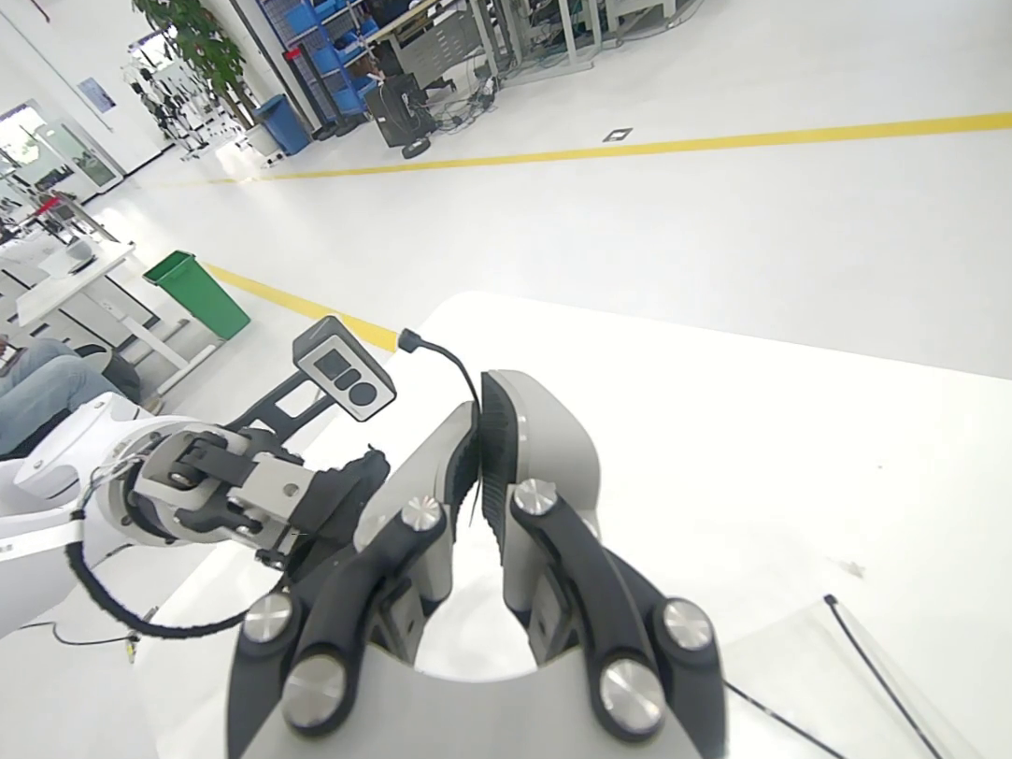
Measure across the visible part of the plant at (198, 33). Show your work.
Real size ≈ 53.3 cm
Opposite edges: (177, 53), (216, 19)
Apparent size = √((216 − 177)² + (53 − 19)²) = 52 px
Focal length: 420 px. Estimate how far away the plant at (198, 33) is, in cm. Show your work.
Depth = focal length × real size / apparent size = 420 × 53.3 / 52 = 430.5 cm
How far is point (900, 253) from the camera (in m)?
1.167
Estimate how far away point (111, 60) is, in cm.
468.8
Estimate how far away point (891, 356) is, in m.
1.007
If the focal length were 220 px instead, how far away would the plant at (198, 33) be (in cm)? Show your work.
Depth = focal length × real size / apparent size = 220 × 53.3 / 52 = 225.5 cm
